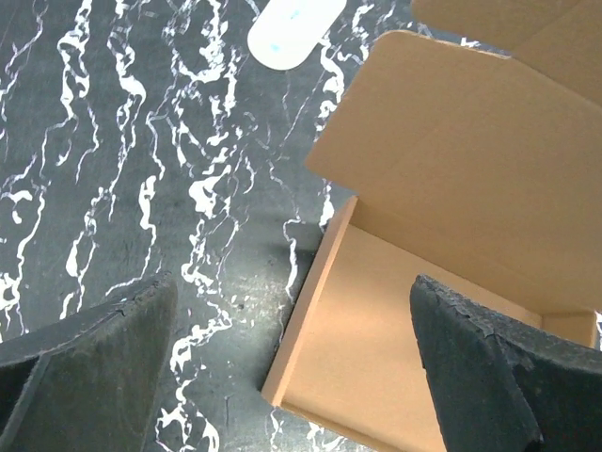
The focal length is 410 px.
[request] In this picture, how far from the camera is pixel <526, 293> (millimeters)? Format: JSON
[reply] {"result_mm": 391}
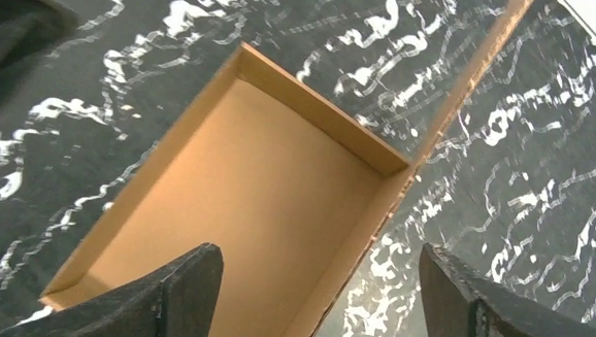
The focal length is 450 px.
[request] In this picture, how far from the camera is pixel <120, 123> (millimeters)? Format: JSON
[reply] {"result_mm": 433}
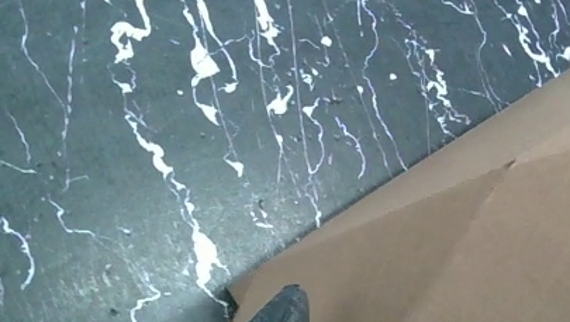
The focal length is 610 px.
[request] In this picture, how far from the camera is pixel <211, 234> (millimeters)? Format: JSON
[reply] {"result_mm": 333}
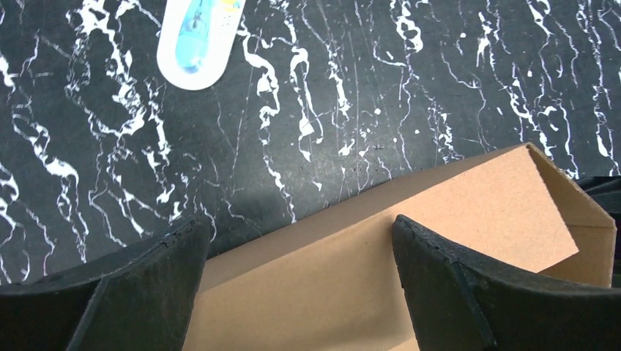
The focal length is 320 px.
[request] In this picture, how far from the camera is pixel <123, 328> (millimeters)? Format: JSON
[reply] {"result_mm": 77}
